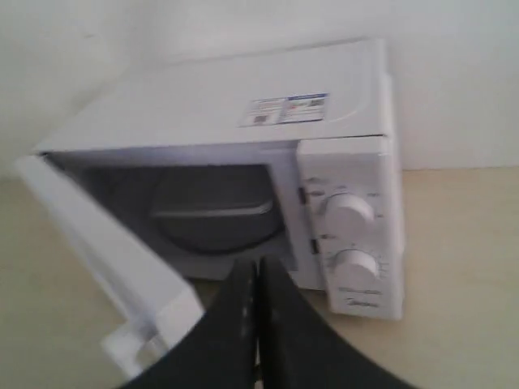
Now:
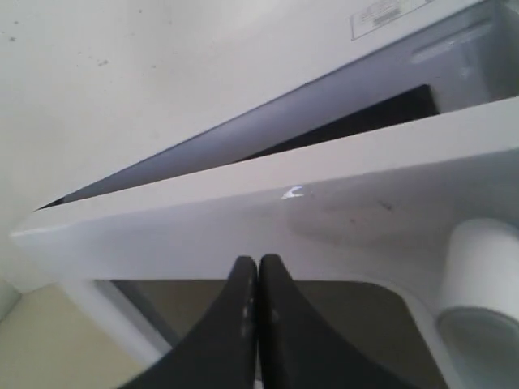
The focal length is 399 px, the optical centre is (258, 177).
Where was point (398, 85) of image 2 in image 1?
[253, 159]
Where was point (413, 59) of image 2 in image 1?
[261, 151]
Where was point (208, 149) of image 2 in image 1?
[146, 154]
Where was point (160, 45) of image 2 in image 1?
[140, 29]
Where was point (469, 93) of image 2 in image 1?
[285, 175]
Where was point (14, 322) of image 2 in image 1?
out of view
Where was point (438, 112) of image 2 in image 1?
[271, 178]
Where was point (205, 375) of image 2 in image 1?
on the gripper
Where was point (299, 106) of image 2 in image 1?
[201, 151]
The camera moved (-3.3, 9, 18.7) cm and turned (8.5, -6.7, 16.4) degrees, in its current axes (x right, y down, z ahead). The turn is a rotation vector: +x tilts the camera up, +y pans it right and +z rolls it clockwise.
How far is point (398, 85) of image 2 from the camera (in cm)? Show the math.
In image 1: (253, 159)
Lens distortion: small
With the camera's turn undone = (253, 159) rotated by (-8.5, 6.7, -16.4) degrees = (303, 213)
Parallax in y = 213 − 85 = 128 px
Pixels from centre = 213 − 177 = 36 px
Depth = (focal length × move down − pixels from centre × move ahead) / parallax = (399 × 9 − 36 × 18.7) / 128 = (3591 − 673.2) / 128 = 2917.8 / 128 = 22.8 cm
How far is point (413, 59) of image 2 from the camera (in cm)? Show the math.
In image 1: (261, 151)
Lens distortion: small
With the camera's turn undone = (261, 151) rotated by (-8.5, 6.7, -16.4) degrees = (308, 203)
Parallax in y = 203 − 59 = 144 px
Pixels from centre = 203 − 177 = 26 px
Depth = (focal length × move down − pixels from centre × move ahead) / parallax = (399 × 9 − 26 × 18.7) / 144 = (3591 − 486.2) / 144 = 3104.8 / 144 = 21.6 cm
